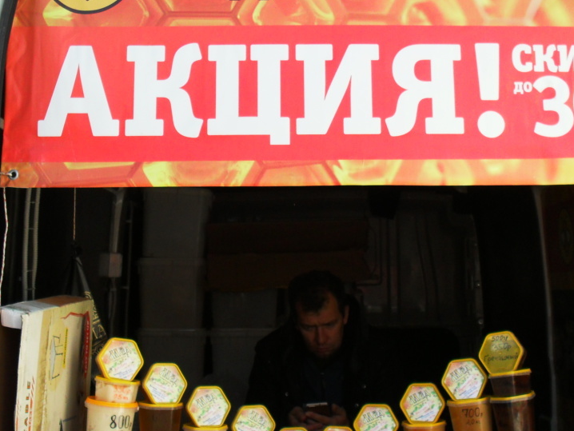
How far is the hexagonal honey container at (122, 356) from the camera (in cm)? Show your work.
Endpoints: (95, 360), (143, 360)
True size ≈ 11.8 cm
Size in the image = 143 − 95 = 48 px
Focal length ≈ 970 px
Depth = focal length × true size ÷ size in the image = 970 × 11.8 ÷ 48 = 238.5 cm
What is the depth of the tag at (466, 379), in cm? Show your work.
Endpoints: (441, 379), (486, 379)
True size ≈ 10.9 cm
Size in the image = 486 − 441 = 45 px
Depth = focal length × true size ÷ size in the image = 970 × 10.9 ÷ 45 = 235.0 cm
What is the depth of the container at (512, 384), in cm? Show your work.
Endpoints: (488, 379), (530, 371)
True size ≈ 11.1 cm
Size in the image = √((530 − 488)² + (379 − 371)²) = 43 px
Depth = focal length × true size ÷ size in the image = 970 × 11.1 ÷ 43 = 250.4 cm
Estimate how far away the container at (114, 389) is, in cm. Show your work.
Endpoints: (95, 387), (137, 393)
True size ≈ 10.7 cm
Size in the image = √((137 − 95)² + (393 − 387)²) = 42 px
Depth = focal length × true size ÷ size in the image = 970 × 10.7 ÷ 42 = 247.1 cm
